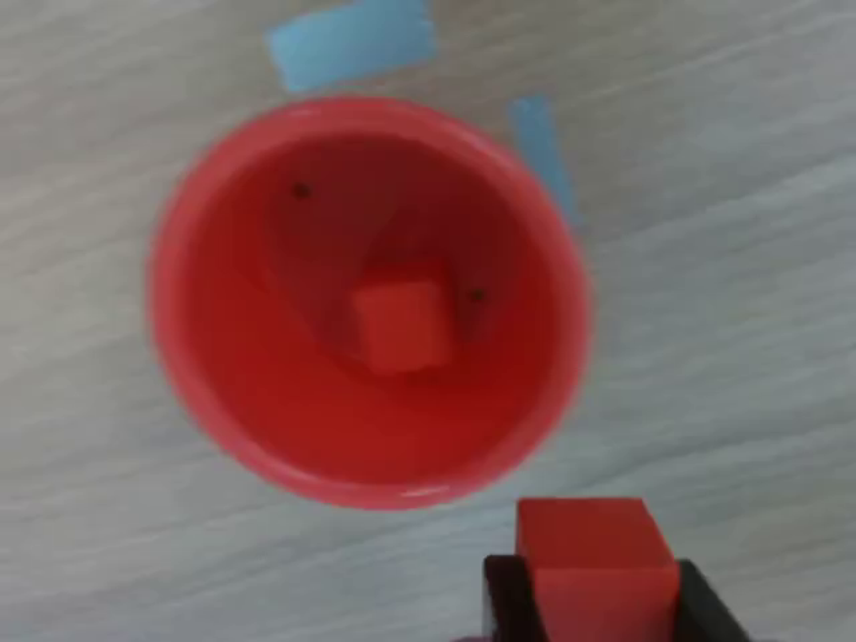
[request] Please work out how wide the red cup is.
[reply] For the red cup, the width is 3.7 inches.
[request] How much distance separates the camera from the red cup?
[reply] The estimated depth of the red cup from the camera is 7.7 inches.
